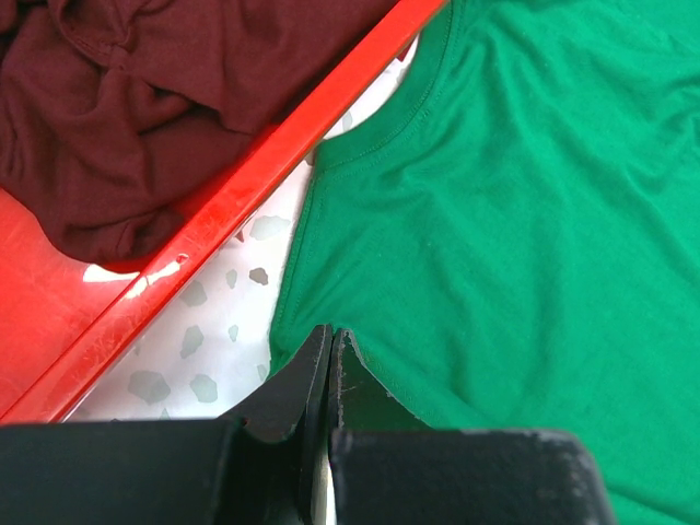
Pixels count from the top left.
Q: Camera distance of pixel x=573, y=153?
A: Approximately 278 mm
Q: Estimate how far from the lens pixel x=654, y=23 is.
A: Approximately 310 mm
Q: How far does the camera sit from pixel x=637, y=438?
A: Approximately 261 mm
Q: How far is pixel x=251, y=289 from where the picture was taken?
A: Approximately 226 mm
Q: Depth to pixel x=658, y=388, please.
A: Approximately 269 mm
Q: Distance from camera: which is greater, pixel x=591, y=76 or pixel x=387, y=236?
A: Pixel x=591, y=76
Q: How far is pixel x=654, y=23 away from pixel x=658, y=388?
A: Approximately 261 mm
Q: Estimate, in the real 3D scene, the distance from pixel x=251, y=289 to pixel x=387, y=236.
A: Approximately 81 mm
